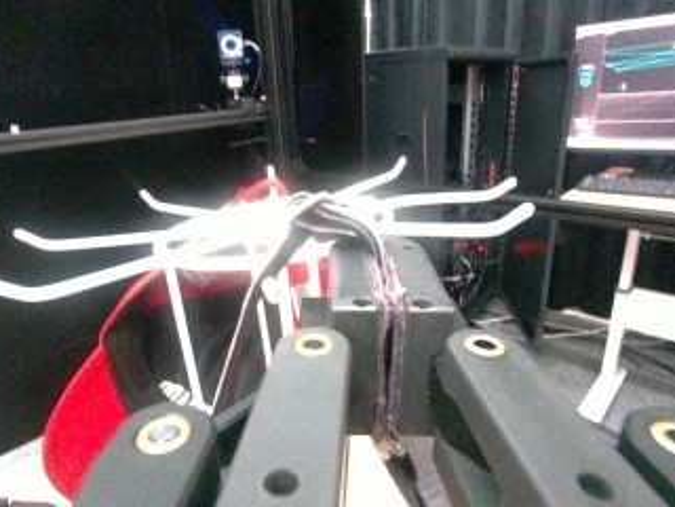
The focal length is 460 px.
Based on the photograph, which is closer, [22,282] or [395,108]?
[22,282]

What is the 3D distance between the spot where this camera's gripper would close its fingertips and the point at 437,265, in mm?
1607

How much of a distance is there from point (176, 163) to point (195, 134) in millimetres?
105

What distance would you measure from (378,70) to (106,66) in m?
0.83

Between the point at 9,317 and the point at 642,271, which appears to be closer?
the point at 9,317

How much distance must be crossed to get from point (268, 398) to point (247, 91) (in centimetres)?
148.2

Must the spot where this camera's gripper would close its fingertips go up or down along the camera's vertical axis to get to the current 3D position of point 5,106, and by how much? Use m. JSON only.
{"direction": "up", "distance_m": 0.329}

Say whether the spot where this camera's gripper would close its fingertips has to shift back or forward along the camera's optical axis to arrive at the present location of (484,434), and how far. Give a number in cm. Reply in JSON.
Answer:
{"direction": "back", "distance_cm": 5.1}

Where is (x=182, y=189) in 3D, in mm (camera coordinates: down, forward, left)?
(-189, 1338, 456)

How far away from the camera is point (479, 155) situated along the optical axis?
2.01 meters

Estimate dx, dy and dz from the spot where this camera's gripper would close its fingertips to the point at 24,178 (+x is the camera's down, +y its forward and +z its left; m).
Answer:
(-0.178, 0.916, 0.725)

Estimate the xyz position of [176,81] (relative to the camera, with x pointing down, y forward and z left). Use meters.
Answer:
(-0.482, 1.269, 0.452)

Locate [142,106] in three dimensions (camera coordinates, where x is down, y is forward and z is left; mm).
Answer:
(-392, 1209, 522)

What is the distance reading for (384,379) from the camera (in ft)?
0.28

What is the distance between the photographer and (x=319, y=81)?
155.7 centimetres

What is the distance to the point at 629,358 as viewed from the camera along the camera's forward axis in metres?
1.79

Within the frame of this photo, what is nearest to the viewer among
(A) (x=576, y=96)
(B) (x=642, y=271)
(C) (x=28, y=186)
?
(C) (x=28, y=186)

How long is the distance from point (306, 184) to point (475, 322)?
3.486 feet

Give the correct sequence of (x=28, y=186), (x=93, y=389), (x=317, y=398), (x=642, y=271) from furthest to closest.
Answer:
1. (x=642, y=271)
2. (x=28, y=186)
3. (x=93, y=389)
4. (x=317, y=398)

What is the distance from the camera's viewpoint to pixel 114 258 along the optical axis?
1.24 metres

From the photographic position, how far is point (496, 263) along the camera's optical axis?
2.09m

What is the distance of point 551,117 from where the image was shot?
1.47m

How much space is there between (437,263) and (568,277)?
0.78m

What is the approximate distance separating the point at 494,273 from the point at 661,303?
73.3 cm

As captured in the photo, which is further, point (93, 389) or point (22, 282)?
point (22, 282)

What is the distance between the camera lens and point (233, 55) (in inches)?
53.08

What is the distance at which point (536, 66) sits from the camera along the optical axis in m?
1.63
